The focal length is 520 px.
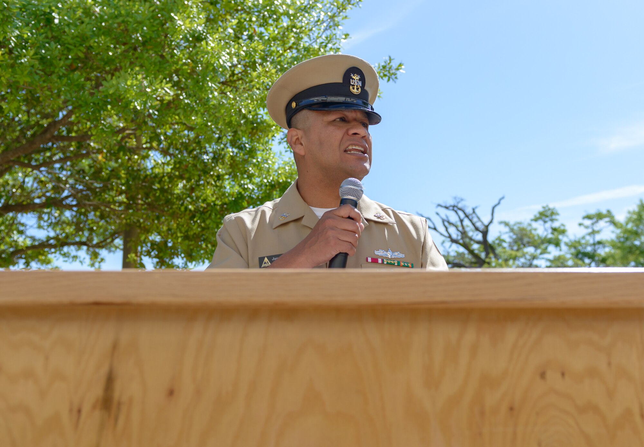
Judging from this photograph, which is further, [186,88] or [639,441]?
[186,88]

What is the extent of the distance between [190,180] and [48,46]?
3329 mm

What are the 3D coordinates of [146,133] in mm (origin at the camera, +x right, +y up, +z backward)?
(-2964, 1519, -8859)

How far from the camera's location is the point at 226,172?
938 cm

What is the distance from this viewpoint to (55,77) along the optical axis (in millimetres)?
6852

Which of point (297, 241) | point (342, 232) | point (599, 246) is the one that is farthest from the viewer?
point (599, 246)

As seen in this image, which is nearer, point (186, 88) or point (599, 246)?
point (186, 88)

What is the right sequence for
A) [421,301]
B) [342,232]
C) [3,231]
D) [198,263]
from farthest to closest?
1. [3,231]
2. [198,263]
3. [342,232]
4. [421,301]

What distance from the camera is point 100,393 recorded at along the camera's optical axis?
1.05 metres

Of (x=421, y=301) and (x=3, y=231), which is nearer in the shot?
(x=421, y=301)

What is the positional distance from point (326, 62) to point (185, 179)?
6.87 m

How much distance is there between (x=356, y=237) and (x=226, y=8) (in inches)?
288

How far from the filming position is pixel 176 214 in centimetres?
952

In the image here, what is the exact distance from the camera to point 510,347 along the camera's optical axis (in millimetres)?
1082

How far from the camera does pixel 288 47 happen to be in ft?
29.8

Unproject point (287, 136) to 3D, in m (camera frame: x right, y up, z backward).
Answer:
(-0.22, 0.57, -3.41)

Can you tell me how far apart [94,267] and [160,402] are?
13.3 m

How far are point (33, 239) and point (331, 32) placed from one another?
920 cm

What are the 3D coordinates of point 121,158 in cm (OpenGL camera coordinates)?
(-393, 127, -1025)

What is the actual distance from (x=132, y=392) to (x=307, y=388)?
0.35 metres

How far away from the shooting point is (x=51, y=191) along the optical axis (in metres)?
11.3

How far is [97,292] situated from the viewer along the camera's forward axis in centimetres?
104

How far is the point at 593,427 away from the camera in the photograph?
3.51ft
